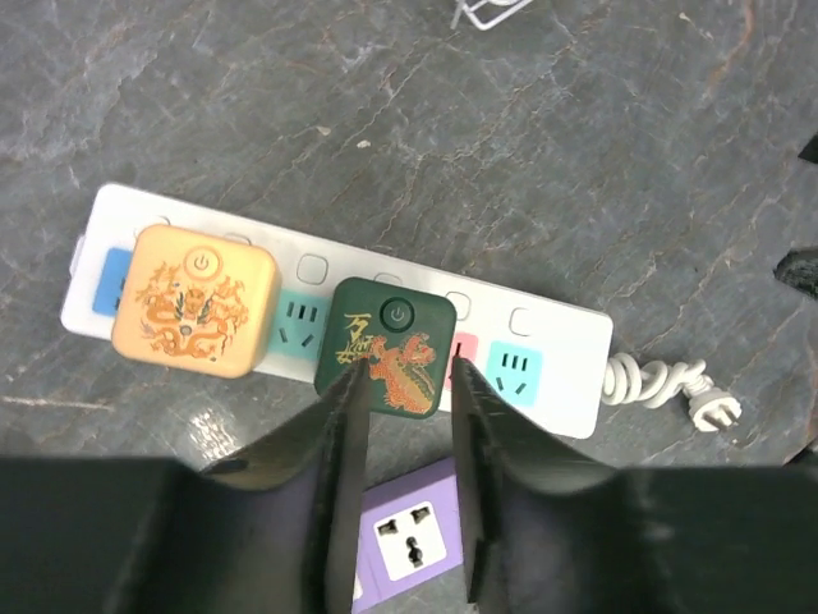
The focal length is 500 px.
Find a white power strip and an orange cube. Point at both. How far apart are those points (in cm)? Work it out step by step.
White power strip: pixel (578, 371), depth ≈ 30.3 cm
Orange cube: pixel (193, 311), depth ≈ 20.4 cm
Offset in the image plane ≈ 19.2 cm
Depth offset = 30.3 - 20.4 = 9.9 cm
Distance = √(offset in the image plane² + depth offset²) = √(19.2² + 9.9²) = 21.6 cm
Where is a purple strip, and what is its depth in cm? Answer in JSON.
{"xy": [409, 543], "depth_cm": 27.2}
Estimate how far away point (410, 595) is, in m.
0.304
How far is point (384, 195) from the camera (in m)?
0.314
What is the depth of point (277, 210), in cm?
30.0
